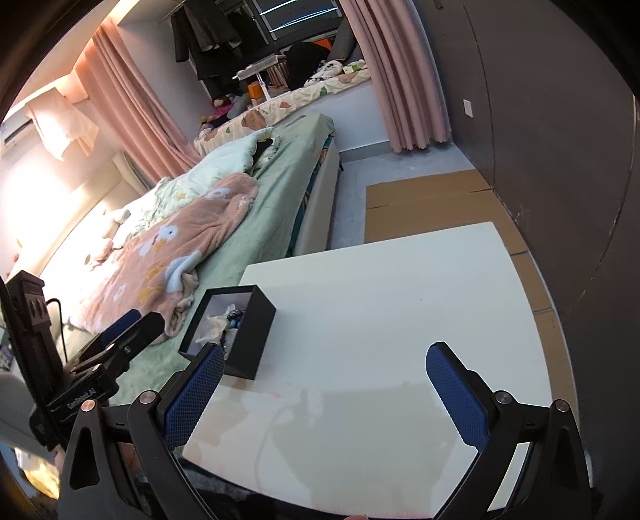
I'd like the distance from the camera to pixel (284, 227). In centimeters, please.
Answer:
65.2 cm
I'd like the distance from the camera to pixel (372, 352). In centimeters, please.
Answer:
26.1 cm
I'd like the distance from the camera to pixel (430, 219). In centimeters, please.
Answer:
98.0 cm
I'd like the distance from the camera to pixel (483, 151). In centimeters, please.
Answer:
90.7 cm
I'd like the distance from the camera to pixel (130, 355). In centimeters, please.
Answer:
12.0 cm
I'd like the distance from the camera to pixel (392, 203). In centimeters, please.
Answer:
115.6 cm
